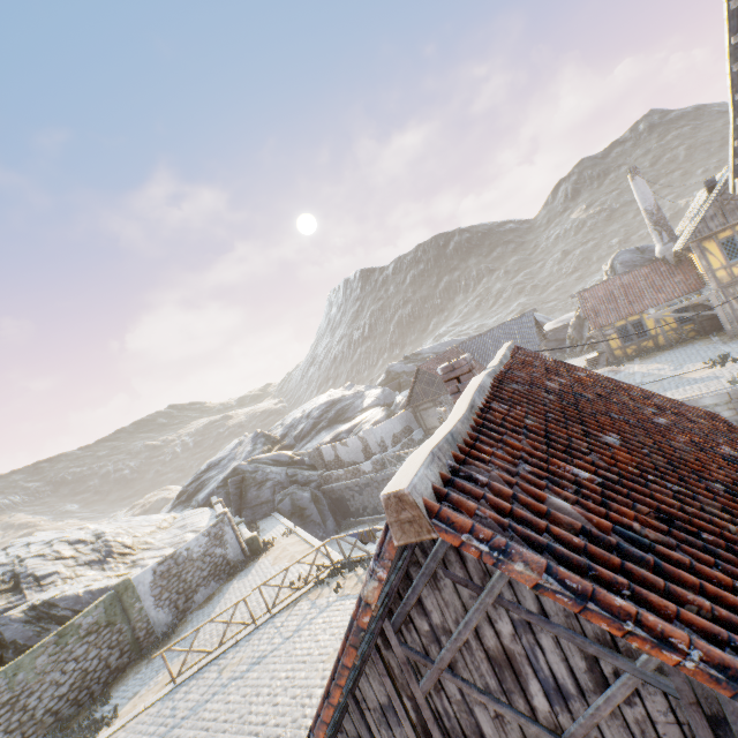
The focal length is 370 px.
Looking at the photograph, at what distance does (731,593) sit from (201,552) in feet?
72.9

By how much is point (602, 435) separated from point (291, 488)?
28.9 metres

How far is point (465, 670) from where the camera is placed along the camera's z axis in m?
2.99

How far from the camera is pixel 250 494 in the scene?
30938 millimetres

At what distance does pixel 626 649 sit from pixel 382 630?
185 cm

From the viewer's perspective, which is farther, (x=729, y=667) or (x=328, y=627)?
(x=328, y=627)

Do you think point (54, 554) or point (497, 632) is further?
point (54, 554)

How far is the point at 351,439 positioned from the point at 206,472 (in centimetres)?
1913

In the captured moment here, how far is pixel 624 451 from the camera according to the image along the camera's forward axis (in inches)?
156

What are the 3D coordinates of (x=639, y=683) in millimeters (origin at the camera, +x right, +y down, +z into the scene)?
(1768, 2054, 2412)

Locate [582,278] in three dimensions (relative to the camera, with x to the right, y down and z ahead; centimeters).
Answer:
(4366, -1848, 7531)

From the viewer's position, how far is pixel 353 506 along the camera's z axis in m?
29.1

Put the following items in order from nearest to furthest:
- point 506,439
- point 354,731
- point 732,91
point 506,439, point 354,731, point 732,91

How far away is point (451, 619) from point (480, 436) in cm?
149

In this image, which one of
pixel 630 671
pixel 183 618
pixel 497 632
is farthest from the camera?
pixel 183 618

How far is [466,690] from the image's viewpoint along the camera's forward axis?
9.77ft

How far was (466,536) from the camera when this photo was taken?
2049mm

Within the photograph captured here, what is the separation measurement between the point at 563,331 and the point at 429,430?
68.5 ft

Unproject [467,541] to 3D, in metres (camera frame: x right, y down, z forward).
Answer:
(0.55, 0.95, 2.04)

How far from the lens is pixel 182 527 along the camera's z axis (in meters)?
26.9

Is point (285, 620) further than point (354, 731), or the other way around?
point (285, 620)

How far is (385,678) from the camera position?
3.31m

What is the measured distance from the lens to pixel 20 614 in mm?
16031
